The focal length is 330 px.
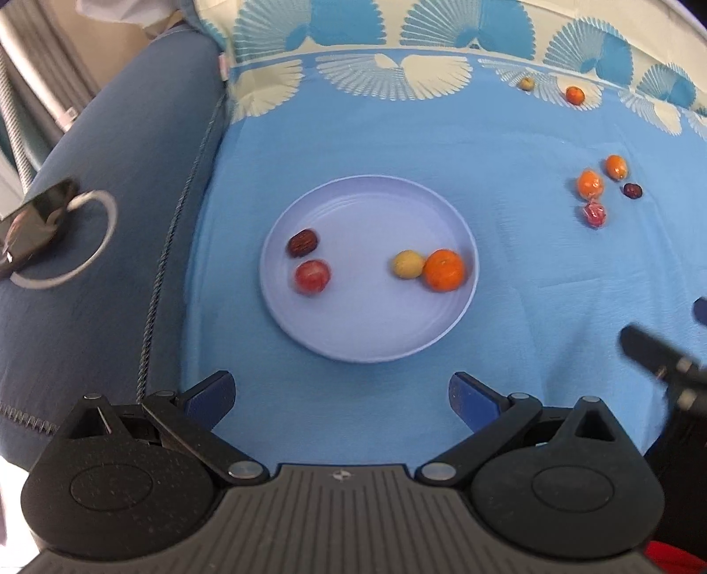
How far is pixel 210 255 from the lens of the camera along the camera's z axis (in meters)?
0.335

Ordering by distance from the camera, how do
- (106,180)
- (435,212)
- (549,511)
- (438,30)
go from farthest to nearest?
1. (438,30)
2. (435,212)
3. (106,180)
4. (549,511)

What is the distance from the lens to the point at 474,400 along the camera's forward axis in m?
0.112

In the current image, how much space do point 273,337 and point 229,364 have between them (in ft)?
0.158

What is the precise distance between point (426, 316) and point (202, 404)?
217 millimetres

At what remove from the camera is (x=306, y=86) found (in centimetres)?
47.9

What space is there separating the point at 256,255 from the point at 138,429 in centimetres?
26.8

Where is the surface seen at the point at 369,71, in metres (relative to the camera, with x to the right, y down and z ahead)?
(0.043, -0.384, 0.471)

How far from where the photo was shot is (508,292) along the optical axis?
0.286 m

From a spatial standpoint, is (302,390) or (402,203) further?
(402,203)

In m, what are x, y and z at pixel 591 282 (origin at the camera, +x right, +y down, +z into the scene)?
(0.262, -0.013, 0.276)

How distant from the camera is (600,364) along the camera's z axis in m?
0.239

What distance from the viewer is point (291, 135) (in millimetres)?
425

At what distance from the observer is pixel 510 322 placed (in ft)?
0.894

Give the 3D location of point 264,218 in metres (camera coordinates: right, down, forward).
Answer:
(-0.089, -0.085, 0.356)

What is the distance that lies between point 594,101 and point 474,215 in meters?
0.445

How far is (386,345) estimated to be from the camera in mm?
274

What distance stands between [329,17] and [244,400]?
0.588 meters

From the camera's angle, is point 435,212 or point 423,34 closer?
point 435,212

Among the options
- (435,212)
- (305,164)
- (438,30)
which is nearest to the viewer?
(435,212)

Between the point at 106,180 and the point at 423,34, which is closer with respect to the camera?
the point at 106,180

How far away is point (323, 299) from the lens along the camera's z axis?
300mm

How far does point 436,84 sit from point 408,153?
7.60 inches
